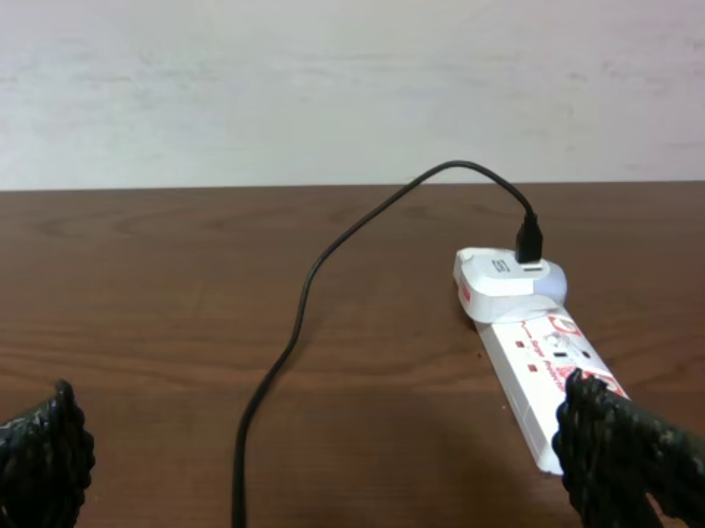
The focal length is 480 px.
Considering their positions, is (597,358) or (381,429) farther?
(597,358)

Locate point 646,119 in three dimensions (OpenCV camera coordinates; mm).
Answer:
(349, -173, 593)

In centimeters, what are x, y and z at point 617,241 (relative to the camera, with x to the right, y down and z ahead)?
(26.1, -2.3, 49.3)

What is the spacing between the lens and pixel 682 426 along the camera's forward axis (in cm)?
30.2

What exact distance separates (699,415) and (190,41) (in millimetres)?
560

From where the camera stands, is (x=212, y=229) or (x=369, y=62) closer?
(x=212, y=229)

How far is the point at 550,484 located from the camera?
0.26 m

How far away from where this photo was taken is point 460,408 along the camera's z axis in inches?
12.02

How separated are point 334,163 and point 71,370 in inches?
15.25

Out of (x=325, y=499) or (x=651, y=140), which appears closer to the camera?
(x=325, y=499)

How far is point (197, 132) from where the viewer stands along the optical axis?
569 mm

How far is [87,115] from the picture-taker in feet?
1.79

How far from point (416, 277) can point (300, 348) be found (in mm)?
134

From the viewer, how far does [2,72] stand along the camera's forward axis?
515 mm

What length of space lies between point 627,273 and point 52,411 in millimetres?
468

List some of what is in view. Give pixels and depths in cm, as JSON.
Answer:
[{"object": "white adapter", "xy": [510, 279], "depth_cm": 33.6}, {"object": "charger", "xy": [304, 307], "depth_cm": 39.2}]

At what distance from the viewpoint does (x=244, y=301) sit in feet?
1.30

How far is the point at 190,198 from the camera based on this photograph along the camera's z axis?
572 mm
